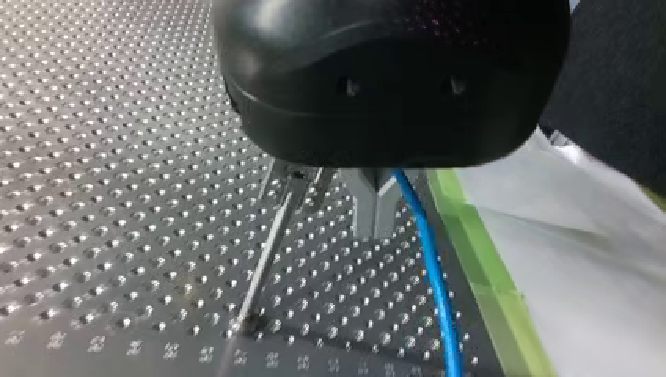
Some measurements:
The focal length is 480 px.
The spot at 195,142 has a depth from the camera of 435 millimetres.
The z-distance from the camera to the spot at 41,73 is 435 millimetres.
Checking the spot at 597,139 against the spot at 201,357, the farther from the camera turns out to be the spot at 597,139.
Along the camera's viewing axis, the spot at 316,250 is 381 millimetres out.
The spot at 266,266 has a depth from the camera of 273 millimetres.
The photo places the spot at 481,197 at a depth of 541 millimetres.
